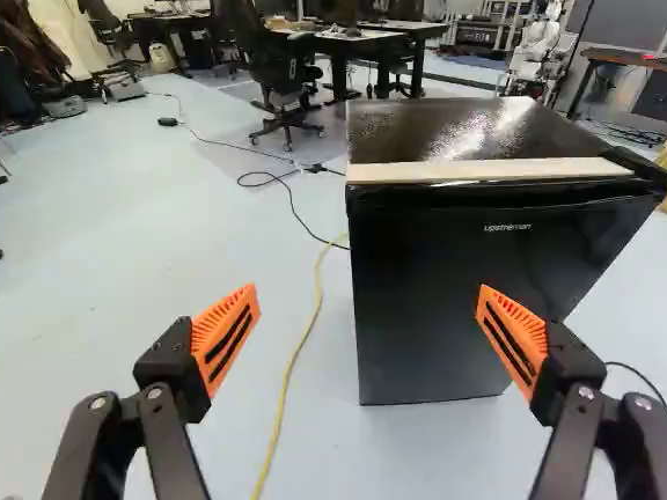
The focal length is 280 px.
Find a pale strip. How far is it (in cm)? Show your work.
Position in the image: (485, 170)
Endpoints: (346, 174), (619, 166)
Size in the image = √((619 − 346)² + (174 − 166)²) = 273 px
Real size ≈ 41.7 cm
Distance = focal length × real size / size in the image = 280 × 41.7 / 273 = 42.8 cm
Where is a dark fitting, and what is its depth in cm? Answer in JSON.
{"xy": [637, 166], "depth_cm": 40.3}
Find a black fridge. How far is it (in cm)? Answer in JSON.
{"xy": [449, 291], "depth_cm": 49.9}
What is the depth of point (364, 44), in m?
1.522
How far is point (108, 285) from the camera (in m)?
1.200
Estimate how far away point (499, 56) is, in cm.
458.1
